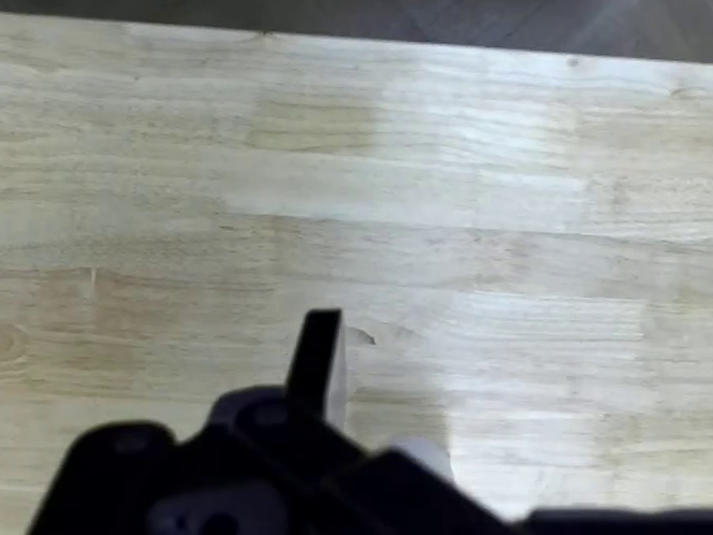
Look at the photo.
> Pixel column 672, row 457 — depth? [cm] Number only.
66.0
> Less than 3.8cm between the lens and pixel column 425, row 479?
no
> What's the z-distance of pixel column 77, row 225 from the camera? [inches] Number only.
24.6
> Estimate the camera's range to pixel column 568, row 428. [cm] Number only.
65.6
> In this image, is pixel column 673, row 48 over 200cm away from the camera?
no
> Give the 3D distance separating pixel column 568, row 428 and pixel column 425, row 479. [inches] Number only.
23.5
